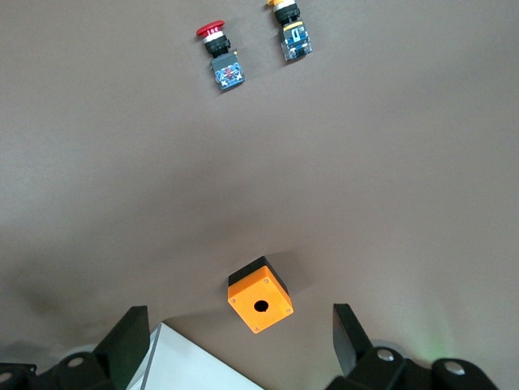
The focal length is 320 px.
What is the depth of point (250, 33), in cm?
40.9
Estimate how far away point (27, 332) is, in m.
0.517
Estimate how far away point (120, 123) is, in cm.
42.9
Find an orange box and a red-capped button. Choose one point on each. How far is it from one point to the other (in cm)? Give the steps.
Orange box: pixel (258, 296), depth ≈ 46.5 cm
Red-capped button: pixel (213, 28), depth ≈ 37.8 cm
Gap across the image ≈ 35.6 cm
Depth gap = 46.5 − 37.8 = 8.7 cm
Total distance = √(gap across the image² + depth gap²) = √(35.6² + 8.7²) = 36.6 cm
